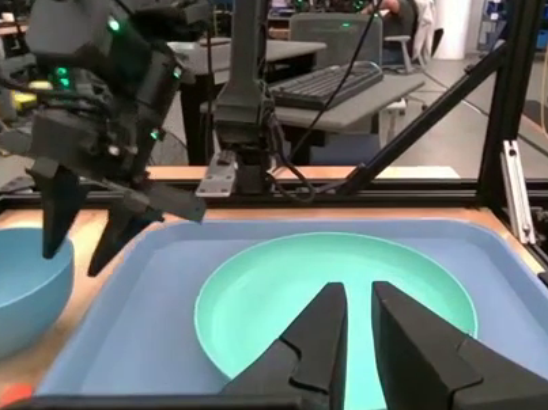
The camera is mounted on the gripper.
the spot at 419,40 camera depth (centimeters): 478
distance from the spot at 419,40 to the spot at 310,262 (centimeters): 493
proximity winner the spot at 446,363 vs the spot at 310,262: spot at 446,363
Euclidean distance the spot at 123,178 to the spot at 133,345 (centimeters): 15
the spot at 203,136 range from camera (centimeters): 107
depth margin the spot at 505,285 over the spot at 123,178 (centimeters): 8
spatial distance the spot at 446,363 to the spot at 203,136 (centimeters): 104
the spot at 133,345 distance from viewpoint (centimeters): 40
